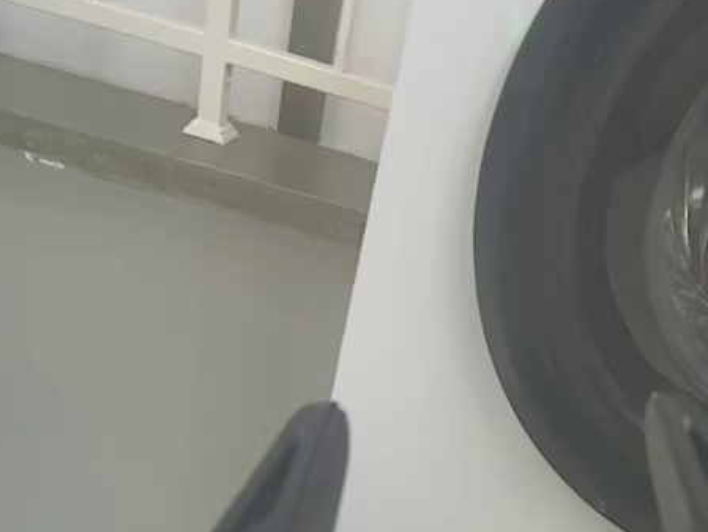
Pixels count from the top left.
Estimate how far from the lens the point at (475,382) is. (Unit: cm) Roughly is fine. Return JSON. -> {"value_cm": 47}
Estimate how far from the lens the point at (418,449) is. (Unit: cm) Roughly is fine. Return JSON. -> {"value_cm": 50}
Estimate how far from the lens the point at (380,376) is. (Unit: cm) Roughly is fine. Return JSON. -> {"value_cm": 48}
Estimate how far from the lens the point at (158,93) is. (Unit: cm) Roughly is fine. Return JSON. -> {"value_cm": 134}
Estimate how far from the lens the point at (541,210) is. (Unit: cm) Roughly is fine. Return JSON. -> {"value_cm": 38}
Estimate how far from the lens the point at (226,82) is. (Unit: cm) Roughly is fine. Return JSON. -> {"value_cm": 122}
